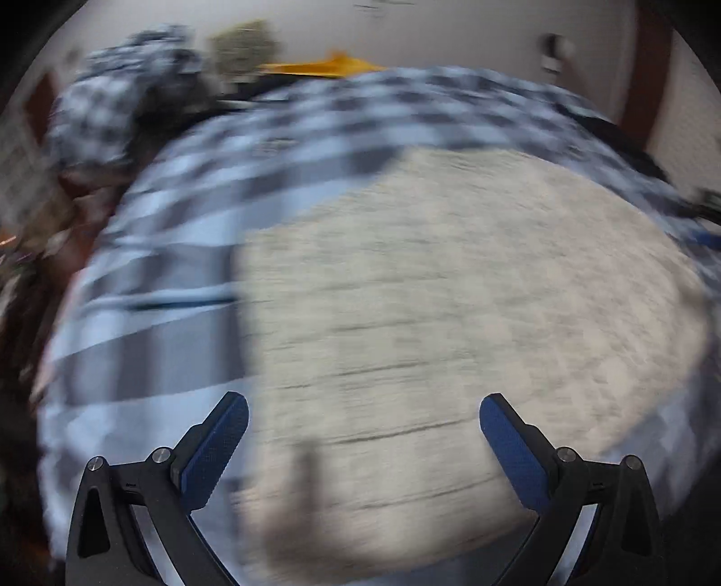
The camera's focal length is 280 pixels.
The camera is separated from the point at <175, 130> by 0.57 m.
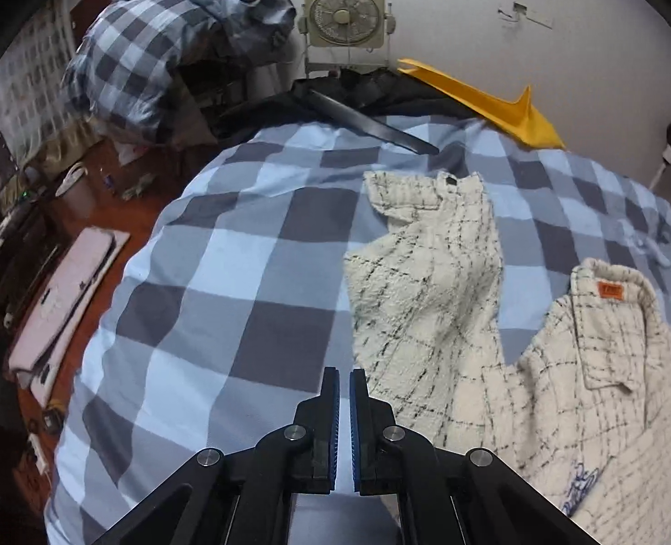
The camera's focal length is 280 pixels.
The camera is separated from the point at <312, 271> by 0.26 m.
